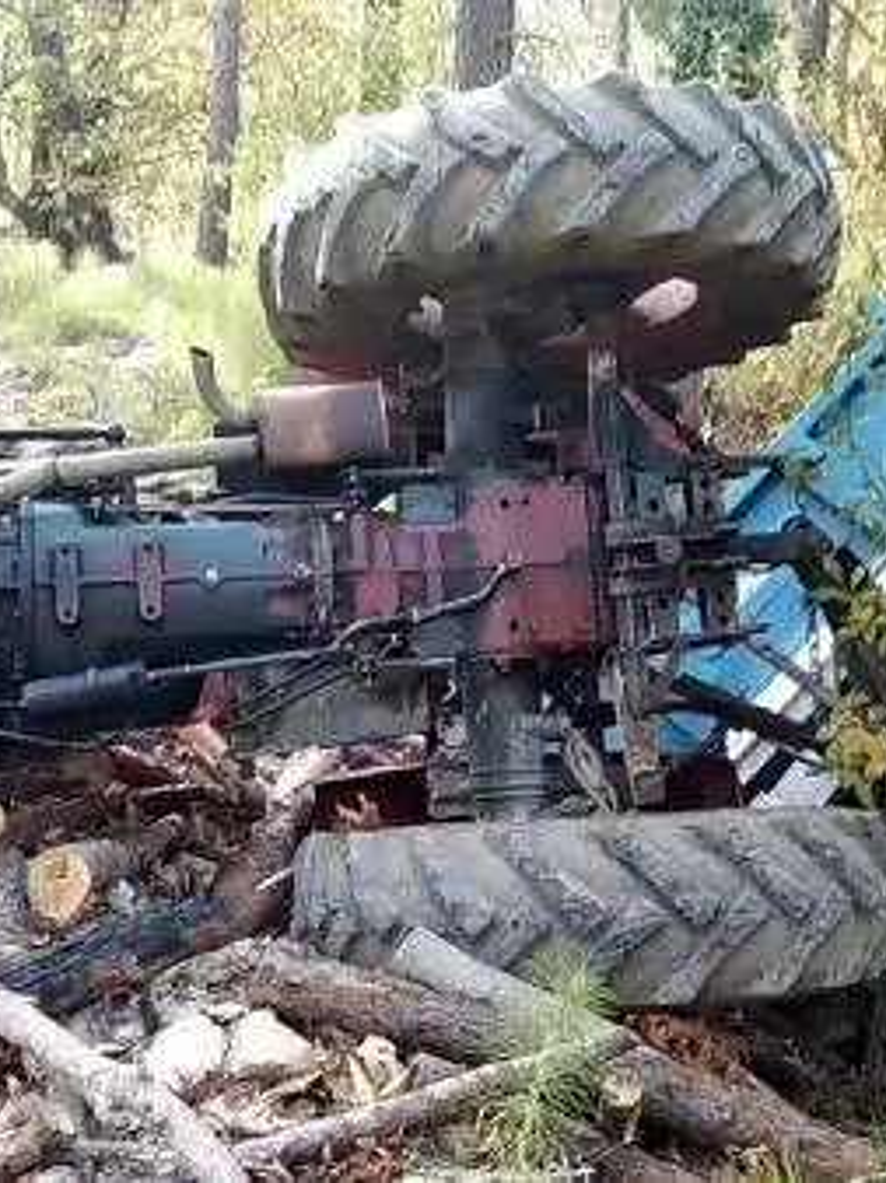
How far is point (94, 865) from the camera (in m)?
3.861
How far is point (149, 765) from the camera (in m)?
4.426
